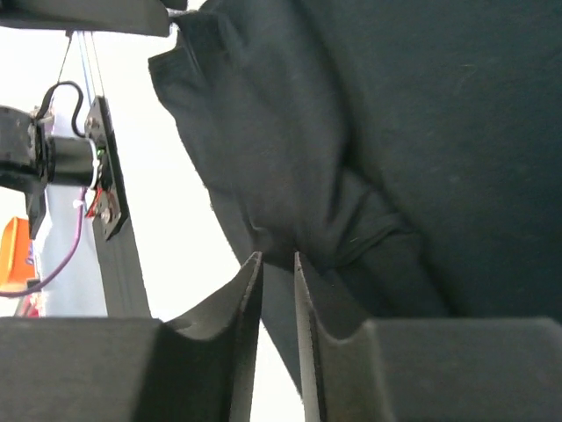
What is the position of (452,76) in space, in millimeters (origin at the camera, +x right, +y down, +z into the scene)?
(73, -59, 145)

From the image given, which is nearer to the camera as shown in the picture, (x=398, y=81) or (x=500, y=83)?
(x=500, y=83)

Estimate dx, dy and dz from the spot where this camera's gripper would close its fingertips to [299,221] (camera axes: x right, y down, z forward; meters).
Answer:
(0.011, -0.015, 0.032)

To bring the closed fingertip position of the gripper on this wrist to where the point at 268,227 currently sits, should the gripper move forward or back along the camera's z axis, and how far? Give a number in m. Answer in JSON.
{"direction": "forward", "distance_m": 0.049}

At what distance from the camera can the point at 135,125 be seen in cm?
38.7

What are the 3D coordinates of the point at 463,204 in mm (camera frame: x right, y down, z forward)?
(74, -4, 139)

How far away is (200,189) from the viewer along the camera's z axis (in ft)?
0.943

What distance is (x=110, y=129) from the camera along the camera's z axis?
1.475ft

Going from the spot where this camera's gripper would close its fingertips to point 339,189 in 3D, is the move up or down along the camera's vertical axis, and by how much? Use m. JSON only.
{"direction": "up", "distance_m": 0.031}

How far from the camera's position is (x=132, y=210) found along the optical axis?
0.388 metres

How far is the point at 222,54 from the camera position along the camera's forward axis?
240mm

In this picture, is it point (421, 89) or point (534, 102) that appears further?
point (421, 89)

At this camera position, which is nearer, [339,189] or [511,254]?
[511,254]

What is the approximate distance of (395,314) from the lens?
15.0 centimetres

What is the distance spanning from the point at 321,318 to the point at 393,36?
14.8cm

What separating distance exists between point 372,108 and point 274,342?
0.467 ft

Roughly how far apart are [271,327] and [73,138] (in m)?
0.371

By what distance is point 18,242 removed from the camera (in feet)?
5.873

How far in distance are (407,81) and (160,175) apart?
25.5cm

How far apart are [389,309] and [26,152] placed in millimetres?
428

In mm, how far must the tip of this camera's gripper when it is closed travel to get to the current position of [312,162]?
56

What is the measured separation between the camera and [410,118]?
0.160 m

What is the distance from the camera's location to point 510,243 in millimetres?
127

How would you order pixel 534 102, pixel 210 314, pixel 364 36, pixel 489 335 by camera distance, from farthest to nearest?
pixel 364 36
pixel 534 102
pixel 210 314
pixel 489 335

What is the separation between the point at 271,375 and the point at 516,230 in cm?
16.6

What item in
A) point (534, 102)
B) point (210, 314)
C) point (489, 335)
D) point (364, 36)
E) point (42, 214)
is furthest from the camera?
point (42, 214)

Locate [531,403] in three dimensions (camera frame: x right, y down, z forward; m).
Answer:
(0.022, 0.016, 0.029)
